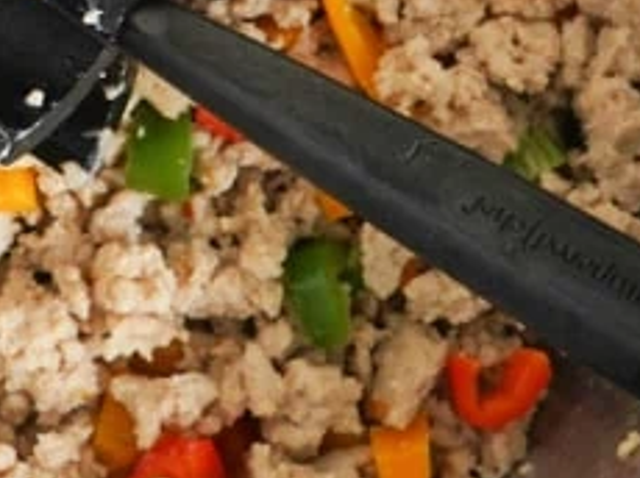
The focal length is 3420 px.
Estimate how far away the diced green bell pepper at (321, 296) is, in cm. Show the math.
Edge pixels: (333, 236), (325, 356)
True size: about 1.9 cm
Apparent size = sqrt((333 - 325)^2 + (356 - 236)^2) = 120 px
Distance = focal length * true size / apparent size = 3420 * 1.9 / 120 = 54.1 cm
